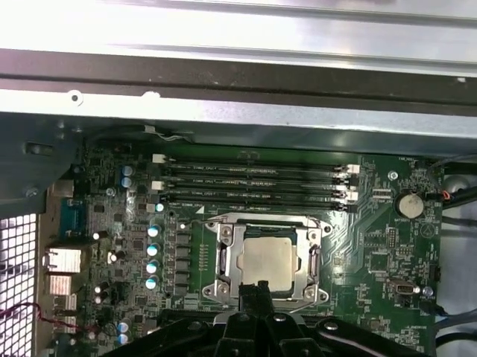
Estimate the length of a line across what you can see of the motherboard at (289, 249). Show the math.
Actual size ≈ 30.1 cm
Endpoints: (50, 249), (438, 249)
Size in pixels = 438 - 50 = 388 px
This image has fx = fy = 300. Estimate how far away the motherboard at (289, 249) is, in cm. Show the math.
Depth = focal length · actual size / size in pixels = 300 · 30.1 / 388 = 23.3 cm
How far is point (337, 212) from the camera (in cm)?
24.0
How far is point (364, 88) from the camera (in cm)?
8.8
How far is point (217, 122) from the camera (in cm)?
8.9
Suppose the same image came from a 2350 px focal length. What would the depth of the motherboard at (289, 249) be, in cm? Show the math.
Depth = focal length · actual size / size in pixels = 2350 · 30.1 / 388 = 182.3 cm
